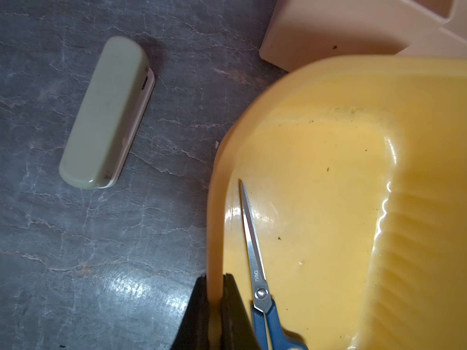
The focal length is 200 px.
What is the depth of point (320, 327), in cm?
17.3
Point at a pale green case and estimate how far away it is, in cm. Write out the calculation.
Location: (122, 80)
Edge pixels: (81, 188), (137, 43)
Apparent span = sqrt((137 - 81)^2 + (188 - 43)^2) = 155 px
Actual span ≈ 10.2 cm
Distance = focal length * actual span / apparent span = 200 * 10.2 / 155 = 13.2 cm
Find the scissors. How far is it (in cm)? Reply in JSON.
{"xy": [274, 325], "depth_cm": 15.8}
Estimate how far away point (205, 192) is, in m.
0.180
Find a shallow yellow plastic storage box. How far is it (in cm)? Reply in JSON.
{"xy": [360, 152], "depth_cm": 14.5}
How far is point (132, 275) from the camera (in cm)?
17.0
